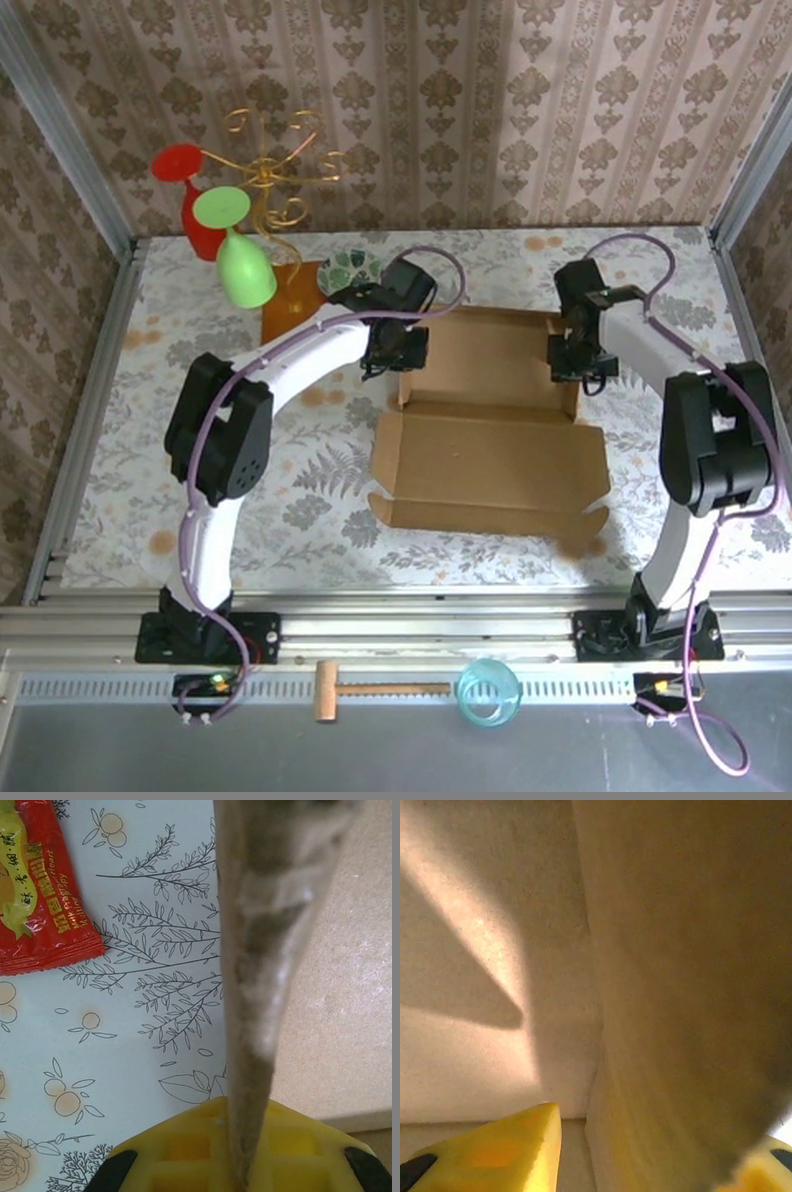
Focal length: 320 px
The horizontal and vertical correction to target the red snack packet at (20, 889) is ten centimetres to the left and five centimetres up.
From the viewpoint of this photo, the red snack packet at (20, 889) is fourteen centimetres away.
